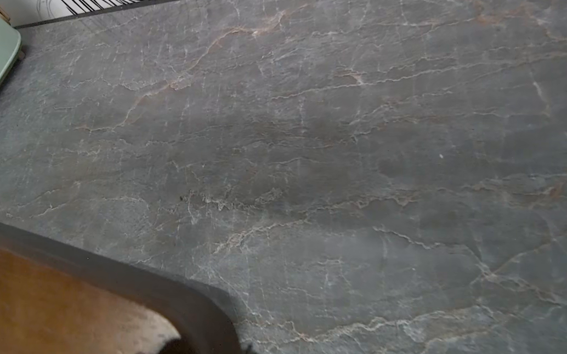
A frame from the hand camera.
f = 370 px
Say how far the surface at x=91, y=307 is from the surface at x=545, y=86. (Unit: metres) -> roughly 0.274 metres
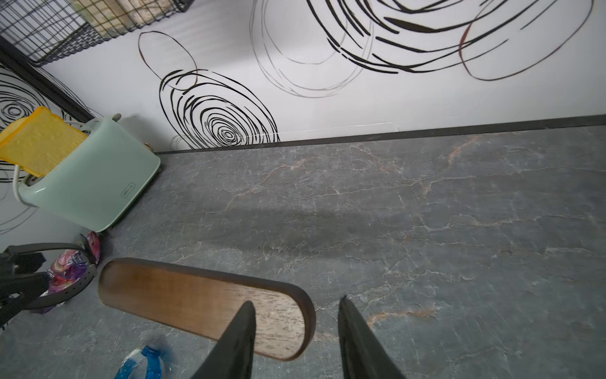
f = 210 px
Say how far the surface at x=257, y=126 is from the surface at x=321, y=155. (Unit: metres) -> roughly 0.190 metres
